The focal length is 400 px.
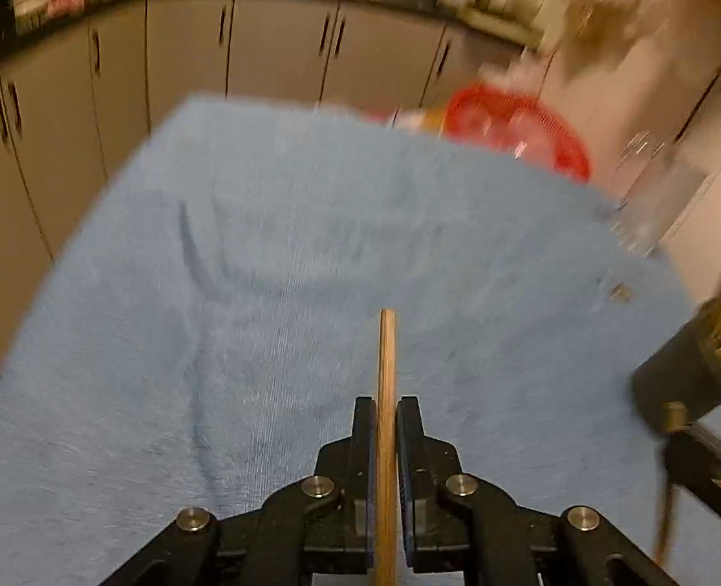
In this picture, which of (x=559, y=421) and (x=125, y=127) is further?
(x=125, y=127)

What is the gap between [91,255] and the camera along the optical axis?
245 mm

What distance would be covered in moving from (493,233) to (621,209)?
9.56 inches

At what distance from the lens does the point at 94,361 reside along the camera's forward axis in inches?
7.79

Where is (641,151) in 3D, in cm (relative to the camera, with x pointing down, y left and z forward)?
(-18.7, -35.7, 39.1)

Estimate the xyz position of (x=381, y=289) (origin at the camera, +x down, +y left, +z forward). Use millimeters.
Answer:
(-3, -15, 285)

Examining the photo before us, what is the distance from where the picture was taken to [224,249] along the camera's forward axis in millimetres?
277

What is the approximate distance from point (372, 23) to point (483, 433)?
1285mm

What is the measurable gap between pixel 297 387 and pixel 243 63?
1346 millimetres

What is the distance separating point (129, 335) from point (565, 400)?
0.299m

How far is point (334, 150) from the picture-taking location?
401mm

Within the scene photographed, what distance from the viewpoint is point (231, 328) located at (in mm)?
236

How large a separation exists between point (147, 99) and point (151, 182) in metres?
1.319

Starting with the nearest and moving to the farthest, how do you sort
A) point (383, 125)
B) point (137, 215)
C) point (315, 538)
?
point (315, 538) < point (137, 215) < point (383, 125)

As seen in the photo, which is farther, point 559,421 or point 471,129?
point 471,129

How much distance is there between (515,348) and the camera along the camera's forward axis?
0.275 metres

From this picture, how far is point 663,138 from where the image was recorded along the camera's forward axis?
559 millimetres

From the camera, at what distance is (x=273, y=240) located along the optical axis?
11.55 inches

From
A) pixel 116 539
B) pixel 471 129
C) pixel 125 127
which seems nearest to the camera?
pixel 116 539

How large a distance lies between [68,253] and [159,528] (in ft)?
0.688

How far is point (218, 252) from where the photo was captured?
0.274 metres

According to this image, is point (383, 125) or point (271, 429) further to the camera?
point (383, 125)

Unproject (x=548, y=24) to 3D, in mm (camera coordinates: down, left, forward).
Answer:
(-912, -614, 995)
